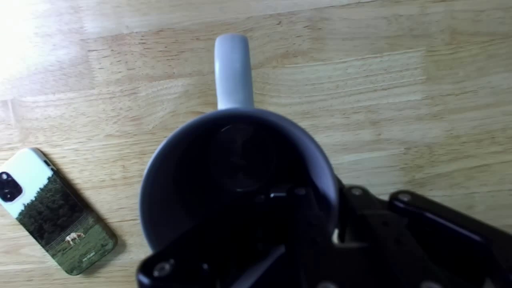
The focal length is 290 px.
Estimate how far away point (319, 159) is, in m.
0.129
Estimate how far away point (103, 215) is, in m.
0.342
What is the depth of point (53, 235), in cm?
33.8
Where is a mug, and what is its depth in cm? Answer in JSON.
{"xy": [241, 149], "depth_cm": 23.8}
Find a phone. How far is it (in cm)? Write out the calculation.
Position in the image: (40, 199)
Endpoints: (6, 161), (96, 261)
Apparent size = sqrt((96 - 6)^2 + (261 - 161)^2) = 135 px
Actual size ≈ 14.9 cm
Depth = focal length * actual size / apparent size = 290 * 14.9 / 135 = 32.0 cm
